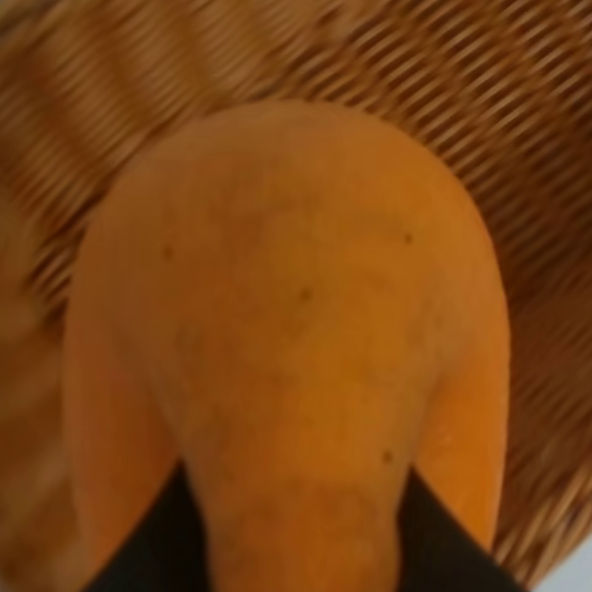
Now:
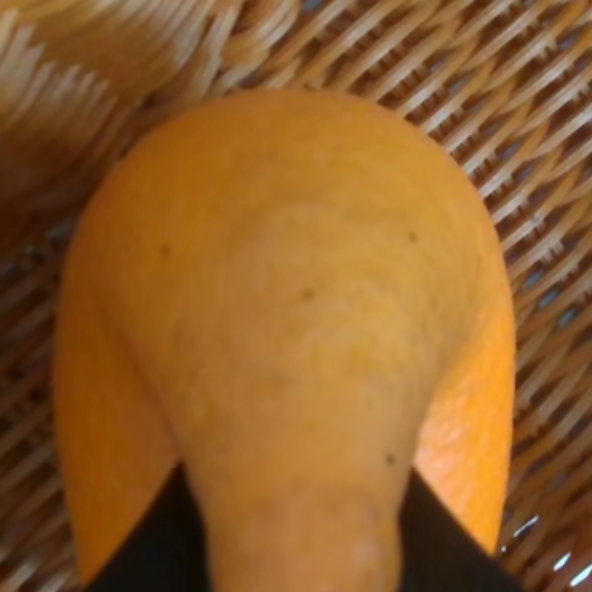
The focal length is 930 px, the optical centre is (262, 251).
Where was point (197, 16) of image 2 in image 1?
out of view
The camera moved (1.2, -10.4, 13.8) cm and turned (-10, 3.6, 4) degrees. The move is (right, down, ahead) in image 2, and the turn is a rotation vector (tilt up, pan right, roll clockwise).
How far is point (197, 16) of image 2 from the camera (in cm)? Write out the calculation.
In image 1: out of view, so can't triangulate
Depth by eye ≈ 14.3 cm
